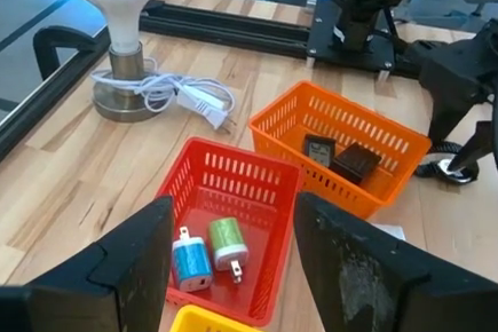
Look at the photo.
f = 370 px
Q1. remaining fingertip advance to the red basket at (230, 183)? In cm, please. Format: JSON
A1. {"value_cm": 24.1}

